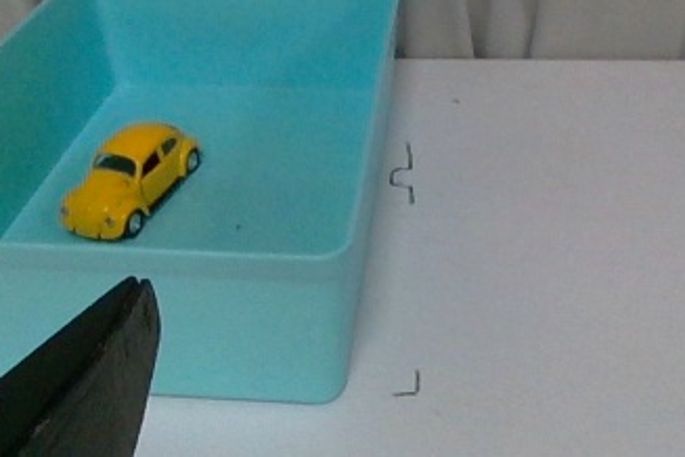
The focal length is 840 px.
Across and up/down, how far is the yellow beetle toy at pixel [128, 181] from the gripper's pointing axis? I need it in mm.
Shift 167 millimeters to the left and 207 millimeters down.
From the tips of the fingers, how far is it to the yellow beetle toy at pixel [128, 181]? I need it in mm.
I estimate 414 millimeters.
